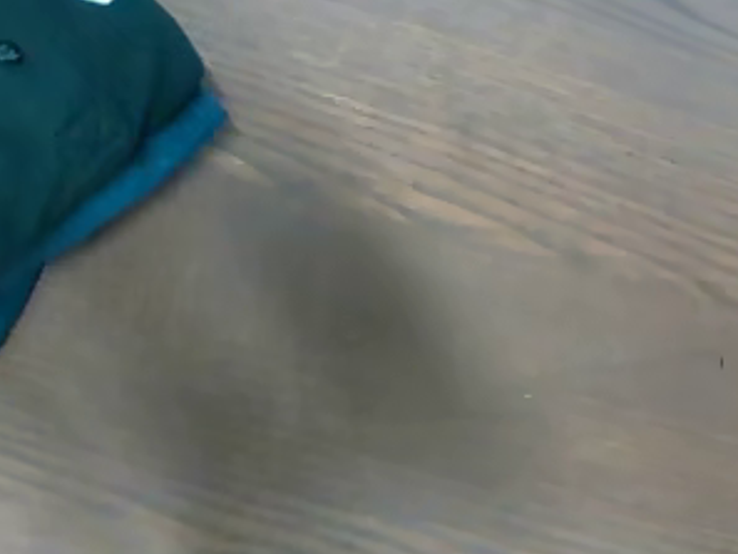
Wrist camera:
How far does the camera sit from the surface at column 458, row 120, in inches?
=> approximately 18.5 in
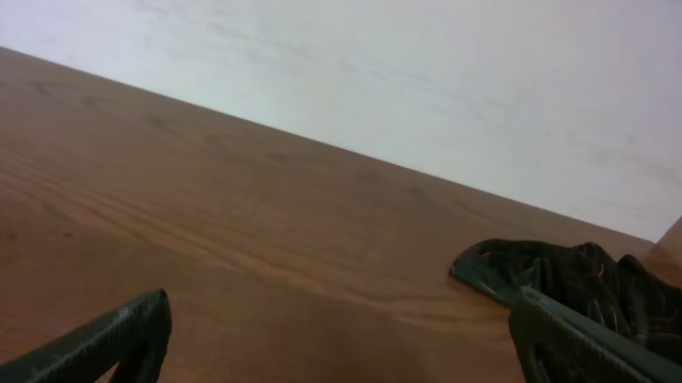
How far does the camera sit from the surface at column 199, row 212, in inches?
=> approximately 14.7 in
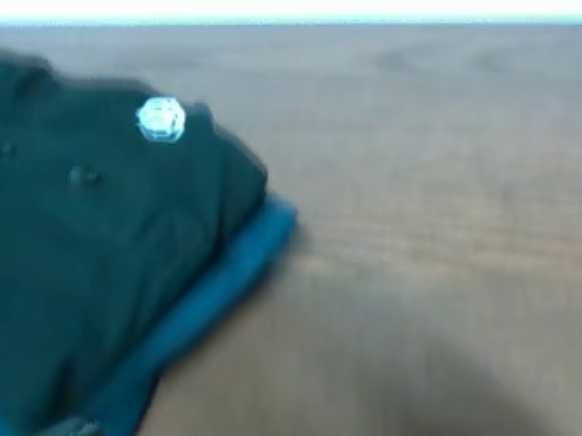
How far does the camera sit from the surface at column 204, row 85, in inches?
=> approximately 20.2 in
